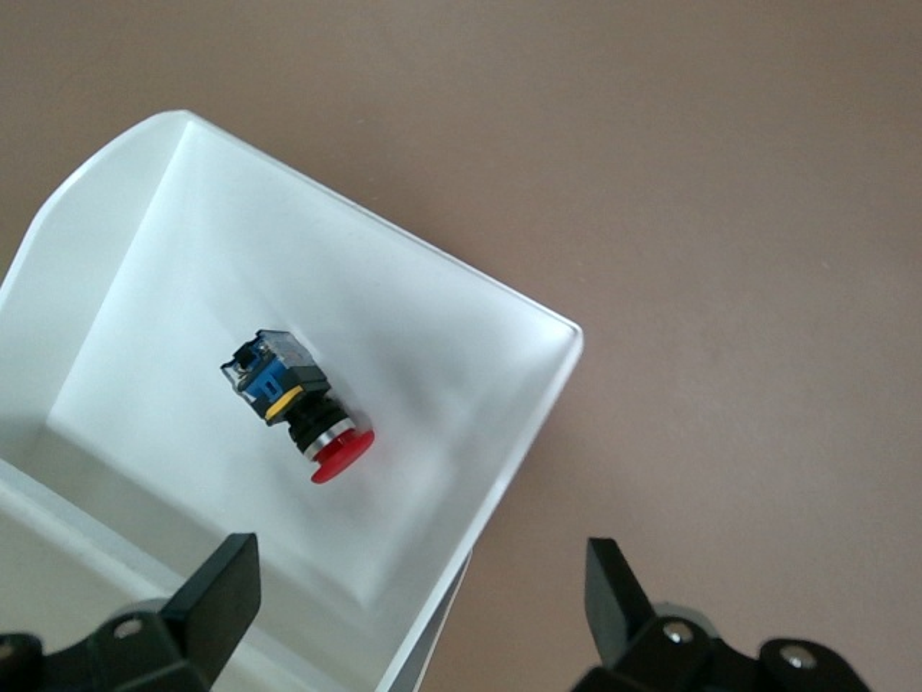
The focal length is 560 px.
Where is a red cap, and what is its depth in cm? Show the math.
Pixel: (350, 446)
Opposite edges: (312, 475), (370, 429)
Span in pixels = √((370 − 312)² + (475 − 429)²) = 74 px
Real span ≈ 3.6 cm
Depth = focal length × real span ÷ span in pixels = 560 × 3.6 ÷ 74 = 27.2 cm
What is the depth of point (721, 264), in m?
0.40
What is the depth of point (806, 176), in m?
0.38
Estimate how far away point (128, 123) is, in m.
0.48
